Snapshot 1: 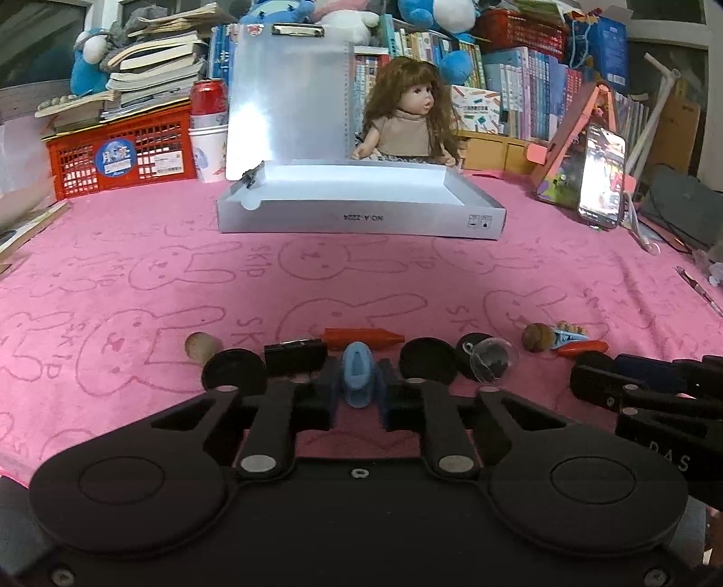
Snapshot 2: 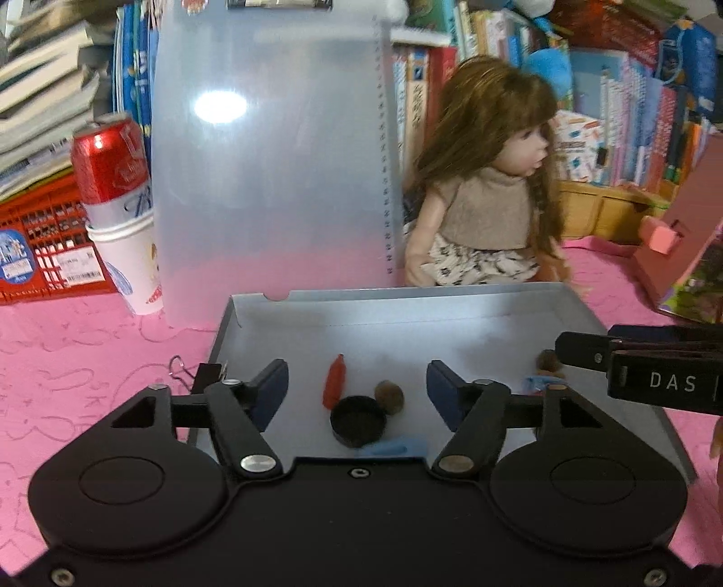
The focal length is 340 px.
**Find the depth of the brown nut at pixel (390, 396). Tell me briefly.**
20.2 centimeters, roughly.

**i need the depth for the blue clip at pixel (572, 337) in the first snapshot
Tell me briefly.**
Roughly 19.3 centimeters.

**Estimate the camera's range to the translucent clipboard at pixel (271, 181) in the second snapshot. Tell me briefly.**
About 27.5 centimeters from the camera.

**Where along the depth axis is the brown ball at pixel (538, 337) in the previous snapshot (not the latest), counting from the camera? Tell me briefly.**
It's about 18.8 centimeters away.

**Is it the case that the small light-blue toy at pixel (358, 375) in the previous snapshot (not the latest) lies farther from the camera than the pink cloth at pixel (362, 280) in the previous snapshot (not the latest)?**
No.

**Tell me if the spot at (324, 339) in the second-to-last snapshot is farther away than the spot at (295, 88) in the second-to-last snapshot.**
No.

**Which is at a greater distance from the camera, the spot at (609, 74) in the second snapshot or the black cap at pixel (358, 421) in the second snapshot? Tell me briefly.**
The spot at (609, 74) in the second snapshot is further away.

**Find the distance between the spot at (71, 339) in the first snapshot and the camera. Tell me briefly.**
Approximately 17.1 centimeters.

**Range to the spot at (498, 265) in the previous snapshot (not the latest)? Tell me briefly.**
The camera is 29.6 centimeters from the spot at (498, 265) in the previous snapshot (not the latest).

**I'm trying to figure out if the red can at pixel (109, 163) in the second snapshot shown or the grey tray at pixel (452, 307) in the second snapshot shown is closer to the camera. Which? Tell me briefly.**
The red can sits closer.

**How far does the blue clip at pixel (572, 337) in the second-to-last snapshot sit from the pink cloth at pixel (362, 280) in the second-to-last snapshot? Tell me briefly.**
16.0 centimeters

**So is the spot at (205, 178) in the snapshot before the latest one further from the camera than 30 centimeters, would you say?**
Yes.

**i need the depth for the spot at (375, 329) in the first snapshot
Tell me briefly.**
About 19.5 centimeters from the camera.

